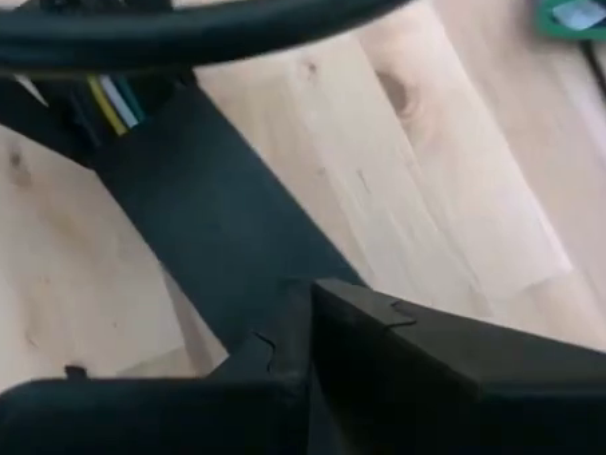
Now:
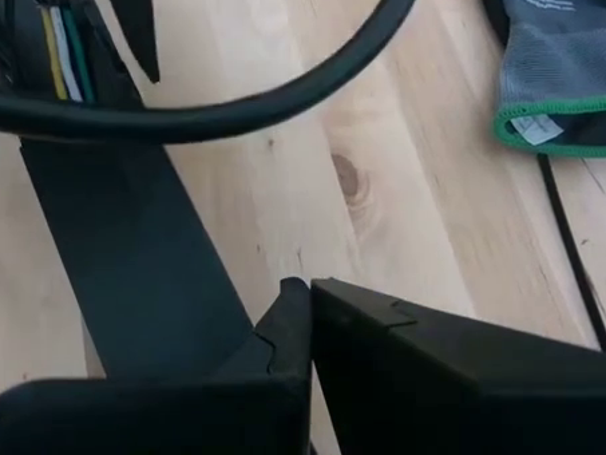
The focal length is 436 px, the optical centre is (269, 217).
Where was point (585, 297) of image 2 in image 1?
out of view
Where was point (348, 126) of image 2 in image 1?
[387, 41]
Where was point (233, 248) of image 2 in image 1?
[294, 175]
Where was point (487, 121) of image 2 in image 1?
[528, 13]
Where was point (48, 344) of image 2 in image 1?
[132, 292]
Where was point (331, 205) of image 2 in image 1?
[383, 121]
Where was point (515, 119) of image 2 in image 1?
[557, 7]
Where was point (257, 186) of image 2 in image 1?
[307, 113]
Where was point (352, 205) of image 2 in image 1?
[404, 118]
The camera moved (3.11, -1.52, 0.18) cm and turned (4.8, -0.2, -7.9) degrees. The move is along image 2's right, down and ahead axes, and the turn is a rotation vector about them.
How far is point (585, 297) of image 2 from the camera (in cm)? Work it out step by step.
Same point in image 1: out of view, so can't triangulate
Depth by eye ≈ 20.3 cm
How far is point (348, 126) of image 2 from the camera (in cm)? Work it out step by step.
Same point in image 1: (387, 41)
Lens distortion: small
Corrected for the turn = (387, 41) rotated by (-4.8, 0.2, 7.9) degrees = (405, 99)
Disparity in x = 405 - 348 = 57 px
Pixels from centre = 405 - 269 = 136 px
Depth = (focal length × move right - pixels from centre × move ahead) / disparity = (436 × 3.11 - 136 × 0.18) / 57 = (1355.96 - 24.48) / 57 = 1331.48 / 57 = 23.4 cm
